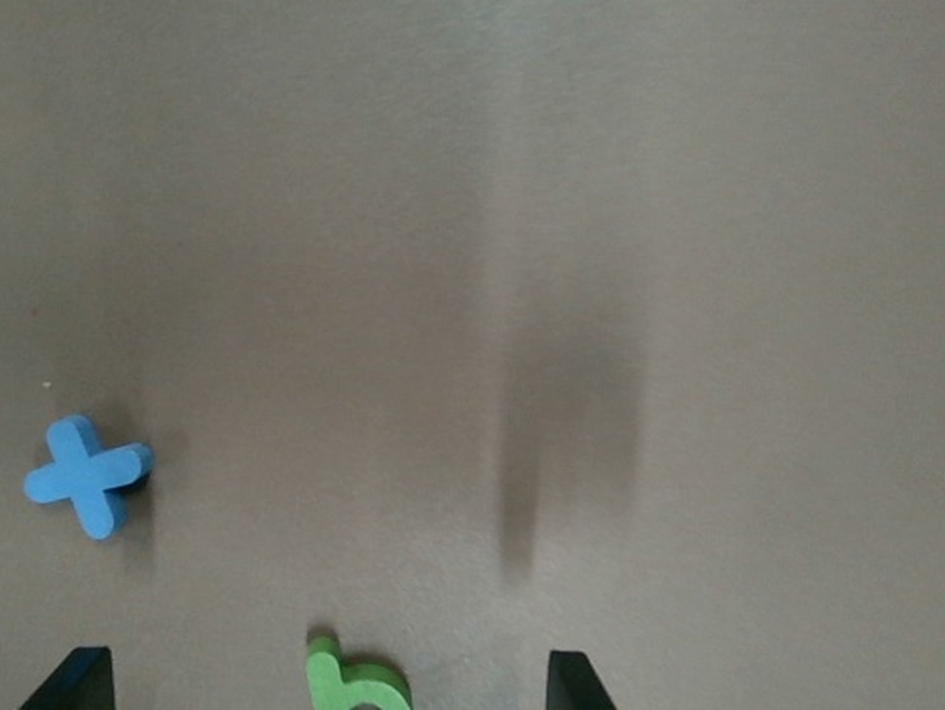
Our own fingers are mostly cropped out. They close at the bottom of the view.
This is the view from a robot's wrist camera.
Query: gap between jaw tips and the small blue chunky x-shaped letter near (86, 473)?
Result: around 7.7 centimeters
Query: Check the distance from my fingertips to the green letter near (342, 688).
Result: around 1.7 centimeters
